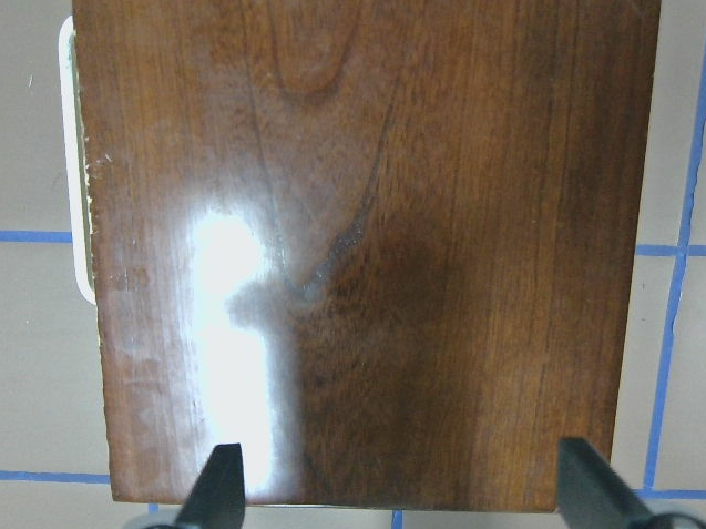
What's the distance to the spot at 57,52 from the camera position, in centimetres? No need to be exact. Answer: Maybe 43 centimetres.
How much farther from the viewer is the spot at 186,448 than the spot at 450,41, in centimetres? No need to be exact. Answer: Looks like 4 centimetres.
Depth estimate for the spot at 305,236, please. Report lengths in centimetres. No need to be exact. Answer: Close to 24 centimetres.
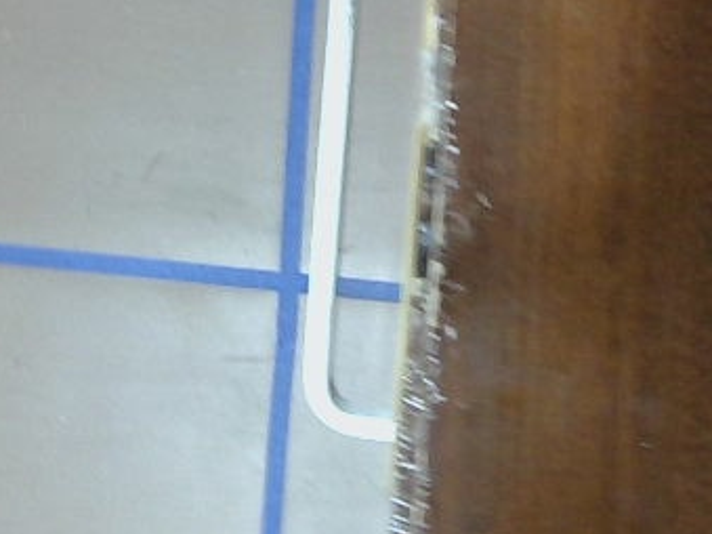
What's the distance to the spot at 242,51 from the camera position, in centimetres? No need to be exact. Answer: Maybe 47 centimetres.
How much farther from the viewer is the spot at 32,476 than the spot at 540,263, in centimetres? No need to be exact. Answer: Looks like 25 centimetres.
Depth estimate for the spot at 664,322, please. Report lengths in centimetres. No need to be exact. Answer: Close to 26 centimetres.
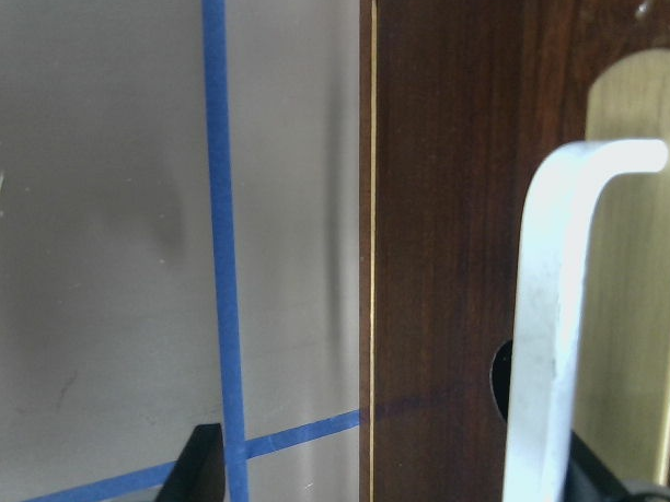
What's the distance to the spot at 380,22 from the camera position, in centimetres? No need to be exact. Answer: Maybe 23 centimetres.
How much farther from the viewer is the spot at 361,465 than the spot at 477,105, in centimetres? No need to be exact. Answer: Looks like 11 centimetres.
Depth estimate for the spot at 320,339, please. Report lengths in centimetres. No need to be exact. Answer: Close to 27 centimetres.
